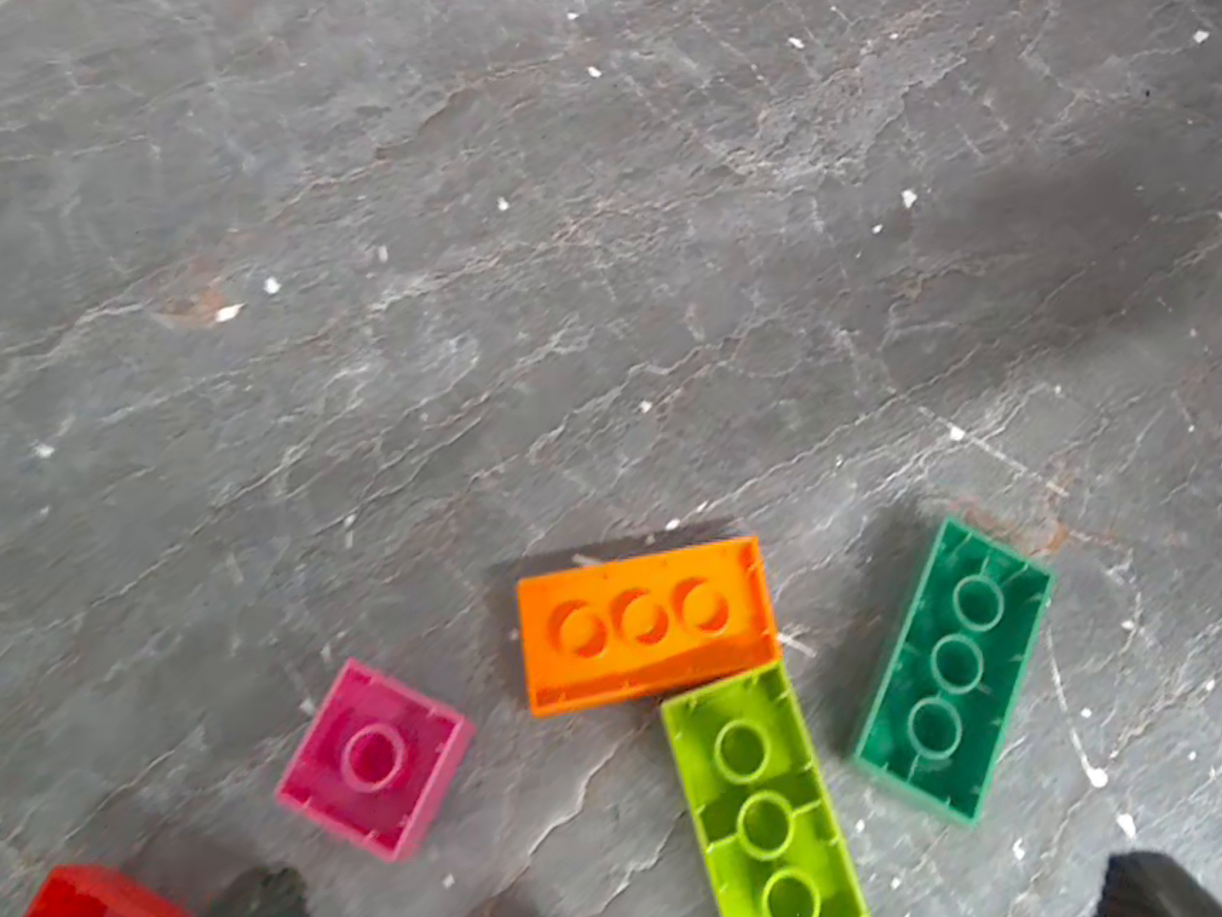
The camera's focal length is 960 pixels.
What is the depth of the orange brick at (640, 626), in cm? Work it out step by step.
Real span ≈ 6.4 cm
Edge pixels: (523, 649), (768, 603)
Span in pixels = √((768 − 523)² + (649 − 603)²) = 249 px
Depth = focal length × real span / span in pixels = 960 × 6.4 / 249 = 24.7 cm
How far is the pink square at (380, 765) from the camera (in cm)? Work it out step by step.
Real span ≈ 3.5 cm
Edge pixels: (312, 730), (441, 796)
Span in pixels = √((441 − 312)² + (796 − 730)²) = 145 px
Depth = focal length × real span / span in pixels = 960 × 3.5 / 145 = 23.2 cm
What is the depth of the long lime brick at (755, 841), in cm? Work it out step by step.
Real span ≈ 3.2 cm
Edge pixels: (704, 858), (834, 815)
Span in pixels = √((834 − 704)² + (858 − 815)²) = 137 px
Depth = focal length × real span / span in pixels = 960 × 3.2 / 137 = 22.4 cm
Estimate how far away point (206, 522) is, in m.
0.260
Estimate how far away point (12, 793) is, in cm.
23.2
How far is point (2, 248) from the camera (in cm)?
28.6
